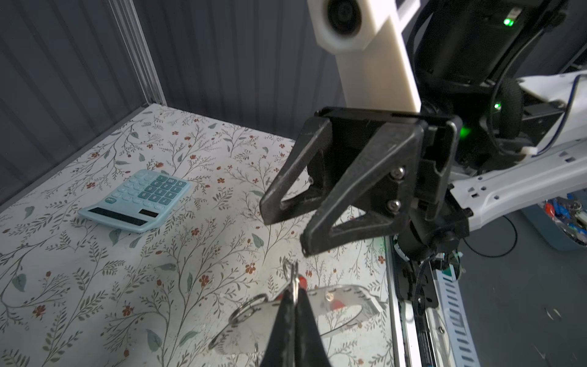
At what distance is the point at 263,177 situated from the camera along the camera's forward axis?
50.3 centimetres

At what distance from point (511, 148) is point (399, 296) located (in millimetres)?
279

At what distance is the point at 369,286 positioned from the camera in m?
0.37

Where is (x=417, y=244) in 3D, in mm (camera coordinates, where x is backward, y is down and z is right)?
(-370, 102, 221)

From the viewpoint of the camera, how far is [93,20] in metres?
0.47

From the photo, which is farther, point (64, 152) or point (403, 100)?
point (64, 152)

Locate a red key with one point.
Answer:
(301, 281)

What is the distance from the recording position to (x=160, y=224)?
0.38m

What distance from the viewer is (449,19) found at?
0.473ft

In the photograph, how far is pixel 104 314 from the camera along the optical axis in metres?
0.30

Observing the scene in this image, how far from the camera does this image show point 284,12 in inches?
18.08

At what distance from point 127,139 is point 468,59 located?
667 millimetres

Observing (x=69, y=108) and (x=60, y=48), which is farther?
(x=69, y=108)

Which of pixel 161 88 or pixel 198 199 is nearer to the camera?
pixel 198 199

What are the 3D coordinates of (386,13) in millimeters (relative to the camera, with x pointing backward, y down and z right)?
(-100, -77, 45)

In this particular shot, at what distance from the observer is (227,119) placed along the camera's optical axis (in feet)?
2.26

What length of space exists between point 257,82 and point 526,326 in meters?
0.75

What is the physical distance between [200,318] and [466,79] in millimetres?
407
